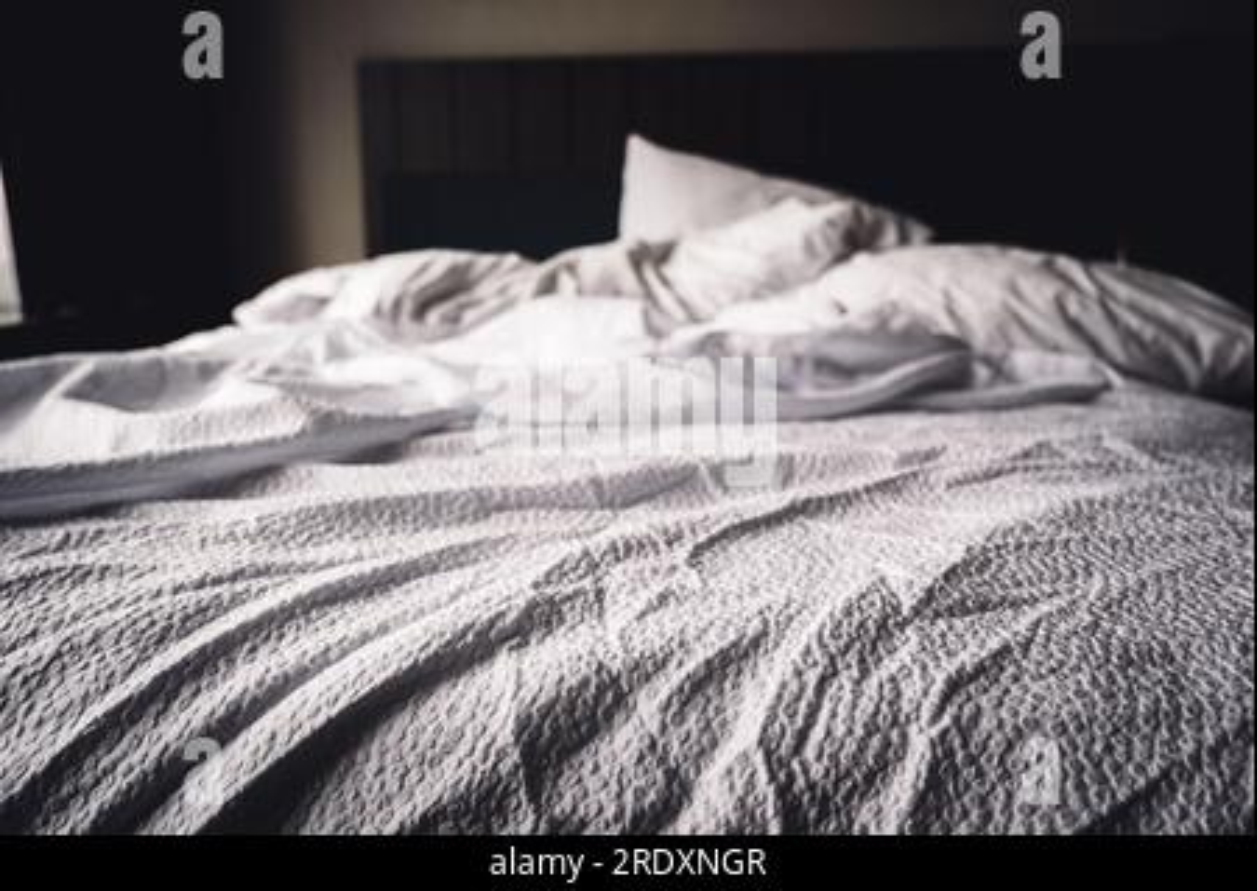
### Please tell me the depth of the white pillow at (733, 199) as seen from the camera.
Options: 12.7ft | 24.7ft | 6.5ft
6.5ft

